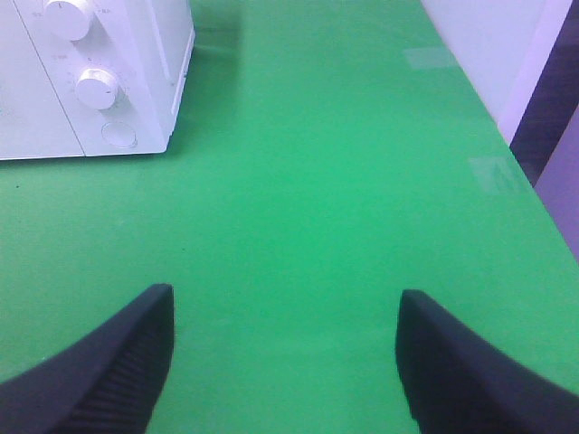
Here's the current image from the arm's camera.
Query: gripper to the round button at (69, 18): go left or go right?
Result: left
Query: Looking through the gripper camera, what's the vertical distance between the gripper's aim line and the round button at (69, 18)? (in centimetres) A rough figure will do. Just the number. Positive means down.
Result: -8
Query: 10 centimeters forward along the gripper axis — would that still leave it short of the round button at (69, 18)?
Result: Yes
